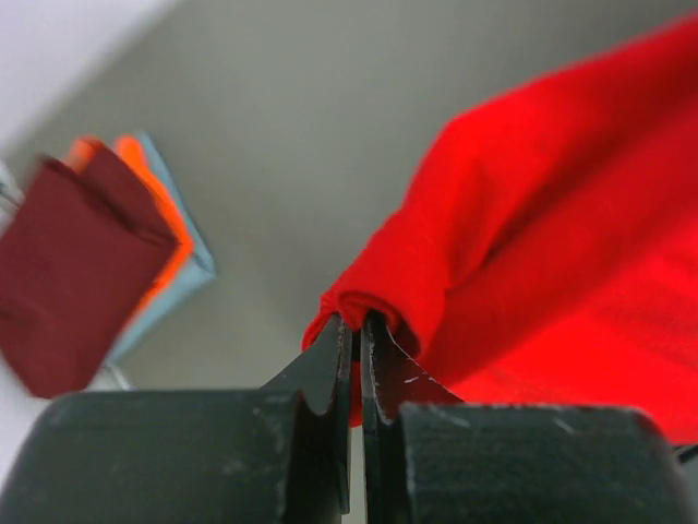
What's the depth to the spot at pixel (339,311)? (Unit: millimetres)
Looking through the camera, the spot at pixel (339,311) is about 135 mm away.
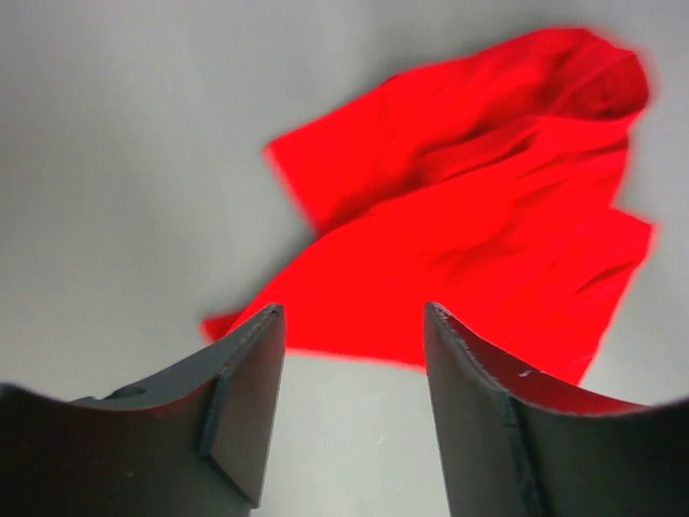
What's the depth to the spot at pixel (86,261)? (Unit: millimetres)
Looking through the camera, the spot at pixel (86,261) is about 305 mm away.
